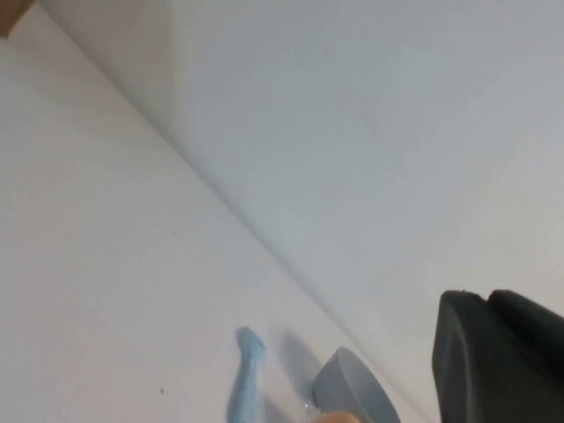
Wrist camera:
In terms of distance from the camera, by what margin does the surface at x=282, y=240 exceed the surface at x=17, y=391?
1: 58.0 cm
2: 30.9 cm
3: 16.5 cm
1
In terms of distance from the camera, by what margin does the surface at x=247, y=386 exceed the surface at x=481, y=302?
1: 12.3 cm
2: 7.3 cm
3: 20.6 cm
4: 34.5 cm
4
In terms of distance from the camera, by what margin does the surface at x=376, y=320 exceed the surface at x=138, y=315?
1: 49.4 cm
2: 80.0 cm
3: 30.5 cm
1
